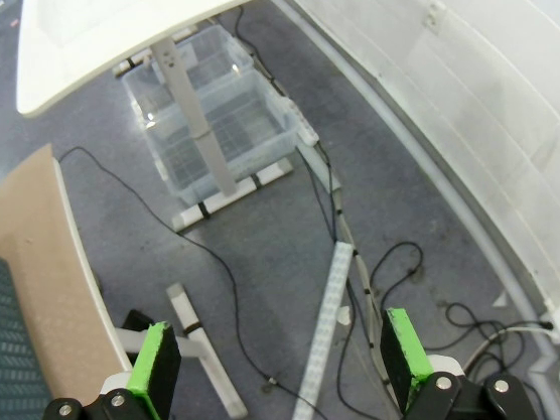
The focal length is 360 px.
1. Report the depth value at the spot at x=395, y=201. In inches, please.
51.6 in
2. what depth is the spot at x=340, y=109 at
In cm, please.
149.2 cm
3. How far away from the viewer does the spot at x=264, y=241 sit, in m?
1.312 m
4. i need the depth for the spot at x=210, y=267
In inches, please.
51.0 in
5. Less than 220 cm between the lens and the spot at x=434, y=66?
yes
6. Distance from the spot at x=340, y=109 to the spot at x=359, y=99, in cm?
9.9 cm
